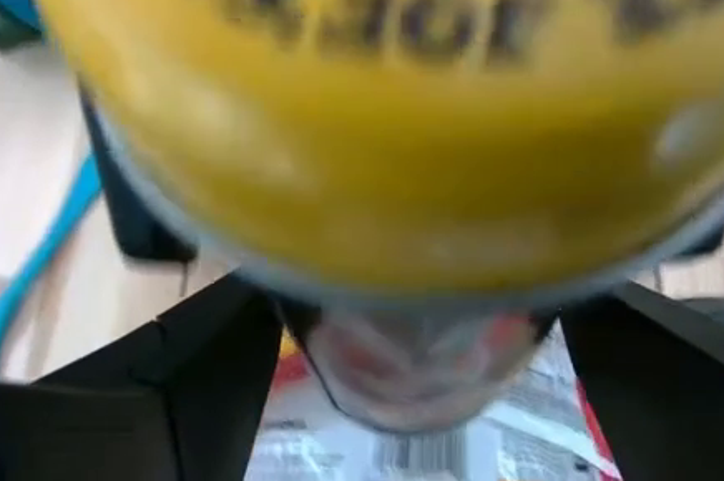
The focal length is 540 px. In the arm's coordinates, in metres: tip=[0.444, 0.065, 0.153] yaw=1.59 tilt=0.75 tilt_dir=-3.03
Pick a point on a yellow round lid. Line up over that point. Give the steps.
Yellow round lid: at (437, 83)
Going straight down, the gripper lands at: (426, 278)
Error right in the picture ~ 0.000 m
Error up in the picture ~ -0.001 m
Picture right, in the arm's axes = (cos(yaw), sin(yaw)) = (cos(1.59), sin(1.59)) = (-0.019, 1.000)
Picture up, in the arm's axes = (-sin(yaw), cos(yaw)) = (-1.000, -0.019)
Move = error right * picture right + error up * picture up = 0.000 * (-0.019, 1.000) + (-0.001) * (-1.000, -0.019) = (0.001, 0.000) m
Target = tip + move = (0.444, 0.065) + (0.001, 0.000) = (0.445, 0.065) m
Length of the move = sqrt(0.001**2 + 0.000**2) = 0.001 m
Lined up before the move (within 0.02 m)? 0.001 < 0.02, so yes
